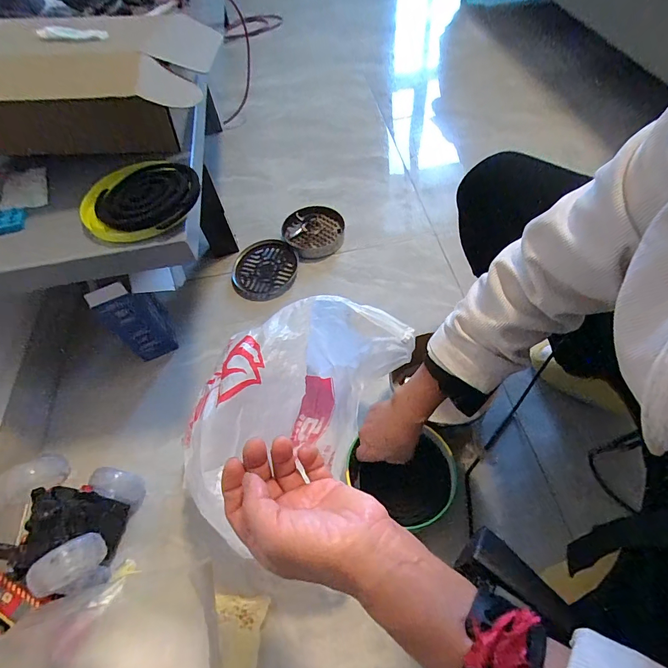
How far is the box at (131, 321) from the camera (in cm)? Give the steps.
Opposite edges: (107, 284), (162, 356)
Real span ≈ 15.3 cm
Span in pixels = sqrt((162 - 107)^2 + (356 - 284)^2) = 91 px
Focal length ≈ 380 px
Distance from the camera = focal length * real span / span in pixels = 380 * 15.3 / 91 = 63.9 cm
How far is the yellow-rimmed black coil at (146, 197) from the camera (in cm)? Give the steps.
Opposite edges: (81, 223), (198, 179)
Real span ≈ 15.4 cm
Span in pixels = sqrt((198 - 81)^2 + (223 - 179)^2) = 125 px
Distance from the camera = focal length * real span / span in pixels = 380 * 15.4 / 125 = 46.8 cm
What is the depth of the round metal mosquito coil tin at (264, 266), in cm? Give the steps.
Opposite edges: (232, 270), (297, 270)
Real span ≈ 13.8 cm
Span in pixels = 297 - 232 = 65 px
Distance from the camera = focal length * real span / span in pixels = 380 * 13.8 / 65 = 80.7 cm
